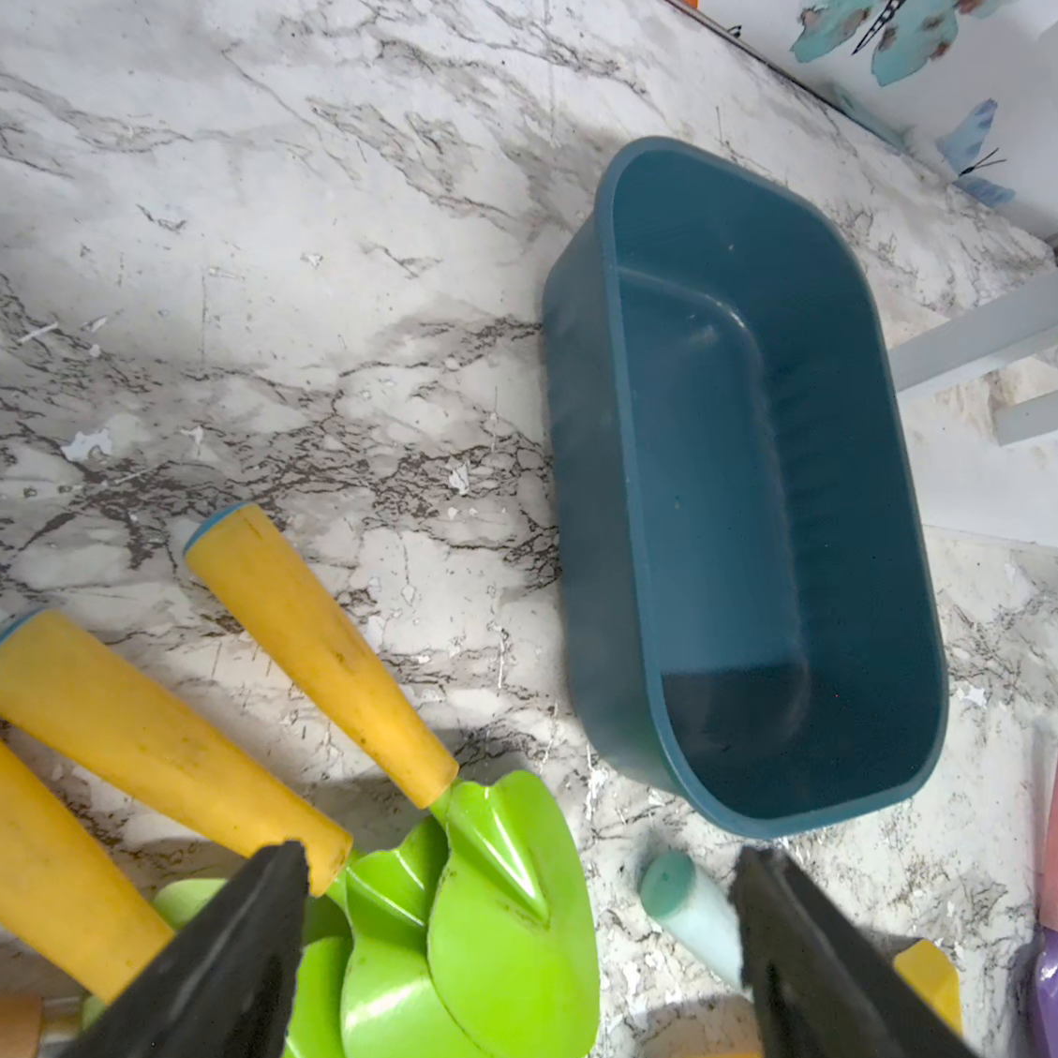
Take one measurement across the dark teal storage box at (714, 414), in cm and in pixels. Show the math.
Real size ≈ 24.1 cm
Opposite edges: (670, 139), (783, 835)
Size in the image = √((783 - 670)² + (835 - 139)²) = 705 px
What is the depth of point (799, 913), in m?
0.08
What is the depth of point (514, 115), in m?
0.30
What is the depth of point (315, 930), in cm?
17.1
